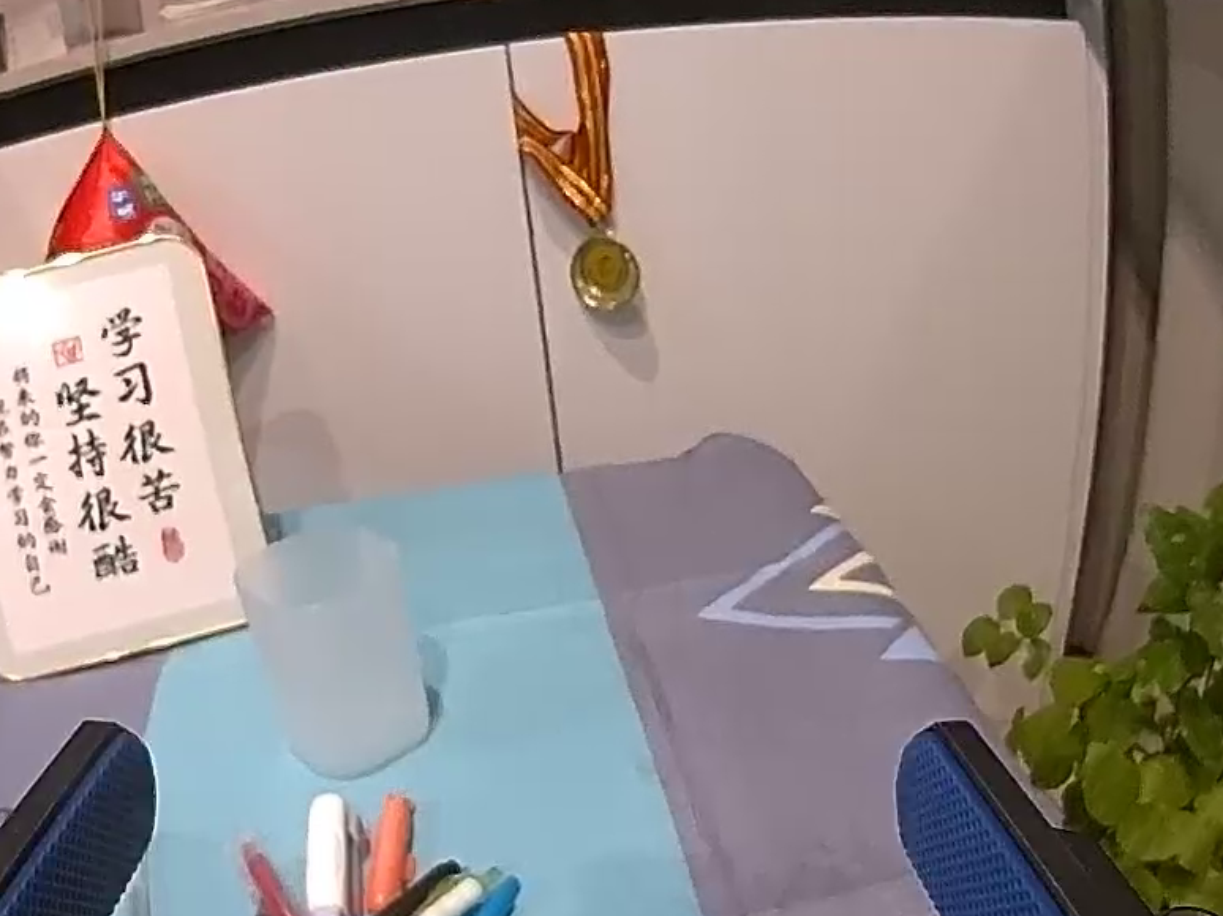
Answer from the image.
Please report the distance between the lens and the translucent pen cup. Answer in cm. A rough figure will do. 42
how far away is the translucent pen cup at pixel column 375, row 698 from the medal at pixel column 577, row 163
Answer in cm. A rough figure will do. 50
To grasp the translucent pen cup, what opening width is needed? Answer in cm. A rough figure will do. 7
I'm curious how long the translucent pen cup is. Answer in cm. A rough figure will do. 11
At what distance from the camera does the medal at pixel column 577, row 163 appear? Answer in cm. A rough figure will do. 77
